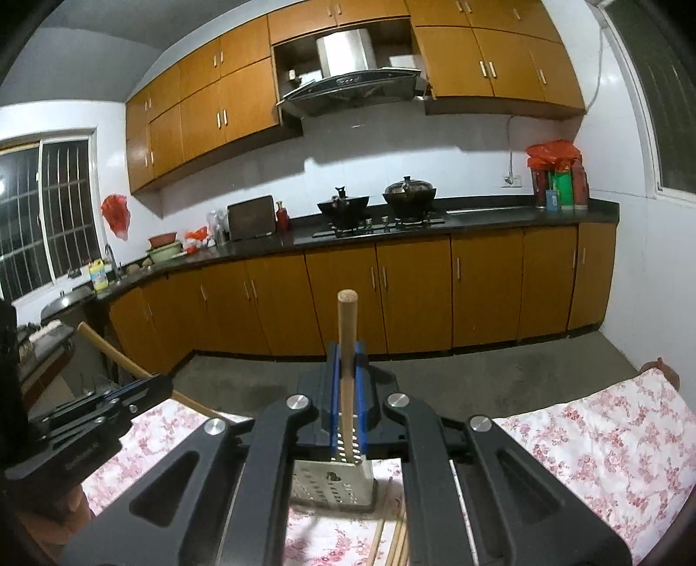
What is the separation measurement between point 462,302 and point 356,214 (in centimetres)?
77.1

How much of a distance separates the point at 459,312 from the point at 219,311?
1.498 meters

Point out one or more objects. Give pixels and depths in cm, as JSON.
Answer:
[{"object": "perforated metal holder", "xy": [335, 483], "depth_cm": 21.5}]

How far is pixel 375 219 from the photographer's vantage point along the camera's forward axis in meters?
1.538

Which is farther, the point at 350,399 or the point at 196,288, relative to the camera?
the point at 196,288

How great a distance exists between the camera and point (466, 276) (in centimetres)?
128.1

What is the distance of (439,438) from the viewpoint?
0.196 ft

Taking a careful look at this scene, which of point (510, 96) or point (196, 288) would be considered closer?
point (510, 96)

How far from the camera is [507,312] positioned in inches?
51.01

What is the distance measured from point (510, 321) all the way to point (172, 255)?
2.594m

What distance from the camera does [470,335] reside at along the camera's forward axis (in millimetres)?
1390

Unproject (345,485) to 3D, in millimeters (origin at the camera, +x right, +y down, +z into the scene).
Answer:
(-1, 203, 214)

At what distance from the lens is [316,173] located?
5.897ft

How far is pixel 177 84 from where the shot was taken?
133.3cm

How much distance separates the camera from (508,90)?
1.037 meters

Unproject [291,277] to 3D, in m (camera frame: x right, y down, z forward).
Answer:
(-0.305, -0.033, 1.465)

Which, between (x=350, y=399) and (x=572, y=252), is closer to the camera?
(x=350, y=399)

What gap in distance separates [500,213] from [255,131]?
1.594m
